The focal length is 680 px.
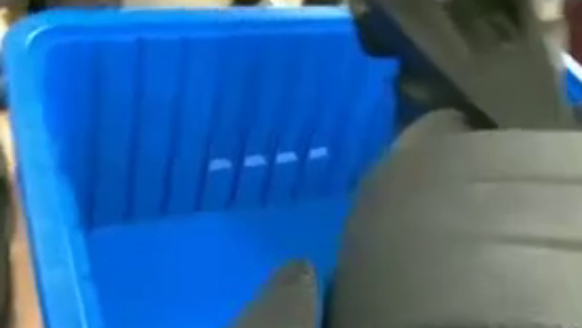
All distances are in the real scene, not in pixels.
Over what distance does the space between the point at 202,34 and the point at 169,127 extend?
0.082 meters

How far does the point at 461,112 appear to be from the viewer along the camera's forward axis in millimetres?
200

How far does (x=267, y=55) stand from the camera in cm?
53.4

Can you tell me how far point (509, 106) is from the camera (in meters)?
0.186

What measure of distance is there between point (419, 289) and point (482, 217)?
13mm

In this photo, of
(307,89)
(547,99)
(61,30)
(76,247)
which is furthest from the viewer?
(307,89)

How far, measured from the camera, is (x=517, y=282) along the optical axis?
0.077 metres

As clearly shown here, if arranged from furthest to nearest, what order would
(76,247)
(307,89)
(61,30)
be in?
(307,89)
(61,30)
(76,247)

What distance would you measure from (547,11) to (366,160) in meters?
0.464

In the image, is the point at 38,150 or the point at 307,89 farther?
the point at 307,89

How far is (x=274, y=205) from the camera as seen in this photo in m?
0.648

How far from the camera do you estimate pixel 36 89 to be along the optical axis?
408 mm

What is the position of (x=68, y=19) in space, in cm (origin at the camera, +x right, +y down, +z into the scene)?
(-15.2, -9.8, 46.5)

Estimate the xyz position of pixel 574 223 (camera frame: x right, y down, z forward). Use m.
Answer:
(0.034, 0.007, 0.083)

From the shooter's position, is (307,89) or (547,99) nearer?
(547,99)

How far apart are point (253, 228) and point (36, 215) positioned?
1.002 feet

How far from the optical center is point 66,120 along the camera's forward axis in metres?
0.491

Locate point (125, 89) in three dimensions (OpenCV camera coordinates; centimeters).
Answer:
(-12.2, -5.4, 50.0)

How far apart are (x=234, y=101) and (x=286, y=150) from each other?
0.265 feet

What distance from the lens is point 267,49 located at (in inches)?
20.84

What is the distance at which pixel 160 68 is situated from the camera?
50.1cm

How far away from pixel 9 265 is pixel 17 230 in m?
0.043

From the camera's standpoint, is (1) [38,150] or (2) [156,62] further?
(2) [156,62]
